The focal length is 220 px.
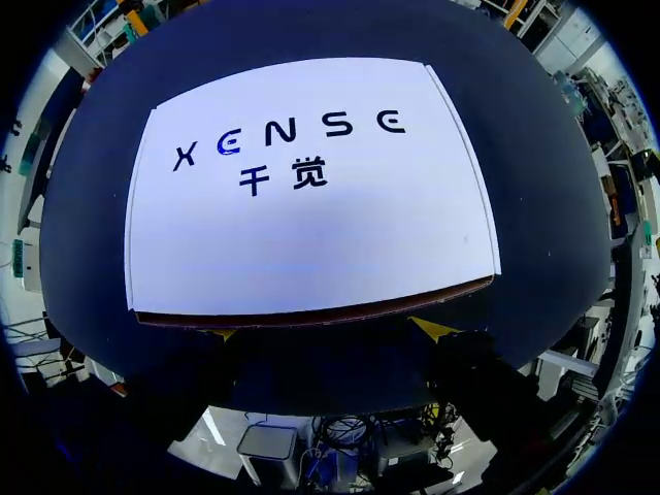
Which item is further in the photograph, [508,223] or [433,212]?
[508,223]

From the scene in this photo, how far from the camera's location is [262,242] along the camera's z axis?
80 mm

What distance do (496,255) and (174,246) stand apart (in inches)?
5.90

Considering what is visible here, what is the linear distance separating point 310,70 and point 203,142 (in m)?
0.070

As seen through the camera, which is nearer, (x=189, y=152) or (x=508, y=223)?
(x=189, y=152)

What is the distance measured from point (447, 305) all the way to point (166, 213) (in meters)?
0.165

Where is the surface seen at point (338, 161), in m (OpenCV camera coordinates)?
(0.003, -0.033, 0.085)

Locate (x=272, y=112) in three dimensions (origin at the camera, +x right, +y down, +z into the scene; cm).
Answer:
(-2.8, -6.2, 8.8)

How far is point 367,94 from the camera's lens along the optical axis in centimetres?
9.1

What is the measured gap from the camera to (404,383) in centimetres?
11.6

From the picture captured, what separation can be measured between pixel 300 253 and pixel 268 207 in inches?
0.86

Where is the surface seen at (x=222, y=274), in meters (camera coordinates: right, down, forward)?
(-0.044, 0.013, 0.079)

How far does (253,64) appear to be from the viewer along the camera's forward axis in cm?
14.1

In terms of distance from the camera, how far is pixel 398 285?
8.1cm

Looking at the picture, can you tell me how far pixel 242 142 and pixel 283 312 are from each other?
7.5cm

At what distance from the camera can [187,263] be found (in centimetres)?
7.9

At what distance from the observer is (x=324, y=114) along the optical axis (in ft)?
0.288

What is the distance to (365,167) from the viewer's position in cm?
8.5

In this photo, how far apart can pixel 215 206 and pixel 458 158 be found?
0.373 ft

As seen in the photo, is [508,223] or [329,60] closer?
[329,60]

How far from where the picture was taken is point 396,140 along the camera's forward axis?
0.285 ft
